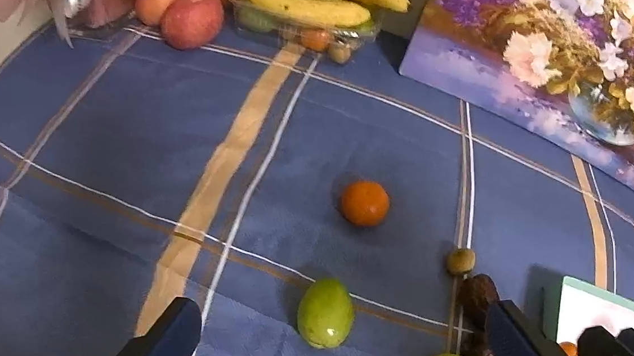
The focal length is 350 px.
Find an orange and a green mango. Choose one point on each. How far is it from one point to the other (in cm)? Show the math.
Orange: at (365, 200), depth ≈ 27.4 cm
Green mango: at (324, 309), depth ≈ 21.8 cm
Offset across the image ≈ 7.7 cm
Depth offset = 27.4 - 21.8 = 5.6 cm
Straight-line distance = sqrt(offset across the image^2 + depth offset^2) = sqrt(7.7^2 + 5.6^2) = 9.5 cm
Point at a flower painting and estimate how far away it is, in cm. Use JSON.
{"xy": [571, 14], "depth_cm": 30.7}
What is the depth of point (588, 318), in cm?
29.3
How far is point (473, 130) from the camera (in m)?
0.39
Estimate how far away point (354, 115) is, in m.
0.35
